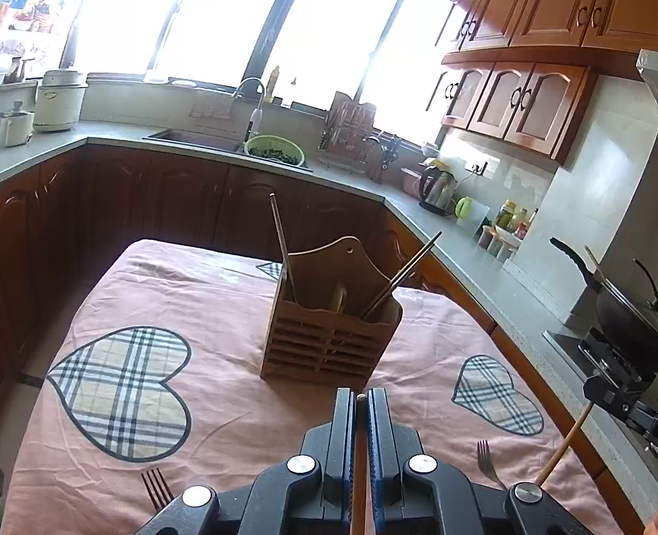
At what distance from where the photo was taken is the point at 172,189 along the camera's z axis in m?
1.41

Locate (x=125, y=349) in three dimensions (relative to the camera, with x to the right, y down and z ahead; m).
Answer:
(-0.278, 0.100, 0.402)

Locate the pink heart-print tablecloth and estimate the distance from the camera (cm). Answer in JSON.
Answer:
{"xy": [147, 288], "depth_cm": 53.4}

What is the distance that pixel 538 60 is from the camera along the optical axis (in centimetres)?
107.3

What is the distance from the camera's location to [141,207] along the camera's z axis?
1.42m

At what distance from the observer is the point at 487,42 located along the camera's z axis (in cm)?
131.9

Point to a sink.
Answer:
(196, 140)

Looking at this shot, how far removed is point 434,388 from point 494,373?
0.19 meters

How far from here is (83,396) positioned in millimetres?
310

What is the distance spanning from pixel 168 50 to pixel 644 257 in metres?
2.42

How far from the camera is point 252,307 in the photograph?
57.9 centimetres

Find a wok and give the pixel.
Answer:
[631, 321]

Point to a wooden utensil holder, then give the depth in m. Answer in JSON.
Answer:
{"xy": [329, 329], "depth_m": 0.426}

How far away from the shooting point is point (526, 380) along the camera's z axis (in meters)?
0.69

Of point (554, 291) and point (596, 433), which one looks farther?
point (554, 291)

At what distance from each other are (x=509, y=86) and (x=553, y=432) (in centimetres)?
148.4

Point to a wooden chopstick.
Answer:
(358, 513)

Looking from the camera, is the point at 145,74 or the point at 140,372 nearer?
the point at 140,372

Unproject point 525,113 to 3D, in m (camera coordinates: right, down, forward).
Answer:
(0.803, -0.686, 1.194)

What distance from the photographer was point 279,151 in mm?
1686

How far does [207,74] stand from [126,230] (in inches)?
38.21

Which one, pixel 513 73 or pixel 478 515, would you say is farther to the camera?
pixel 513 73
